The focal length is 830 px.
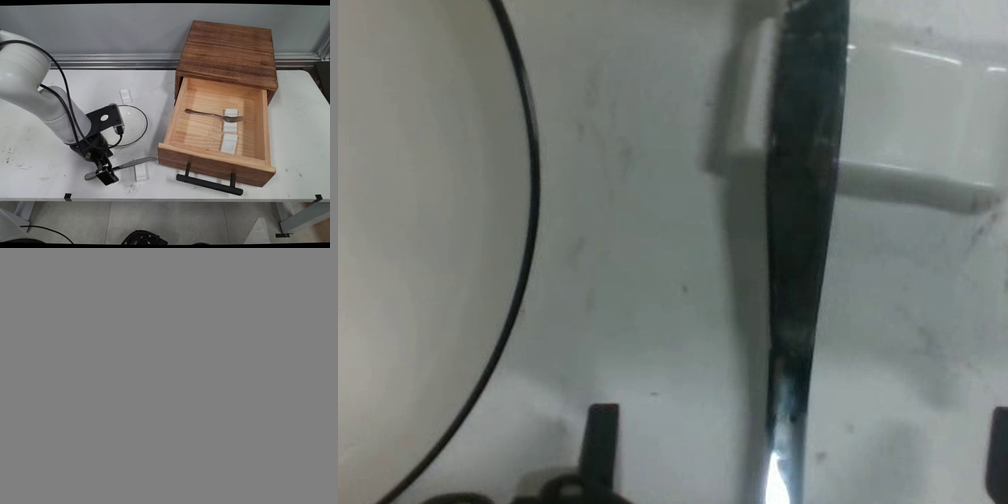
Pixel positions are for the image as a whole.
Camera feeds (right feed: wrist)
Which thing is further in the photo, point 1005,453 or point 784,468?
point 784,468

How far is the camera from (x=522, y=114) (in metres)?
0.187

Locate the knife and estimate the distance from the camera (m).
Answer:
(806, 264), 0.205 m

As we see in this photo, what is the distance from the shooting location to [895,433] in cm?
21.6

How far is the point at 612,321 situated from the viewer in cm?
21.0

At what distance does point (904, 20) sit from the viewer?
0.701ft

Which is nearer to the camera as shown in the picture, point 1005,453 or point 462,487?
point 1005,453

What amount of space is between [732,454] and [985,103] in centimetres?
10.6

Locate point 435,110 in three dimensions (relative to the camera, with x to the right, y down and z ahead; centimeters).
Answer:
(-5.7, -3.4, 20.2)

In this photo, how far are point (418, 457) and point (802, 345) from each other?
94mm

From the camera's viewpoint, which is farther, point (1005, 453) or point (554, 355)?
point (554, 355)

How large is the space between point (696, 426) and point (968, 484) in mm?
73

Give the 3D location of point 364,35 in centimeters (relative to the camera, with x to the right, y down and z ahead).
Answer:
(-7.3, -5.1, 20.1)

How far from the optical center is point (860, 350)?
0.705 ft

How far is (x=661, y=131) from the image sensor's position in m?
0.210

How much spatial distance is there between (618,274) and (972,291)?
0.298ft

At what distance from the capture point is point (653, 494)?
0.696 ft

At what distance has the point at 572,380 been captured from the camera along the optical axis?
0.210 m
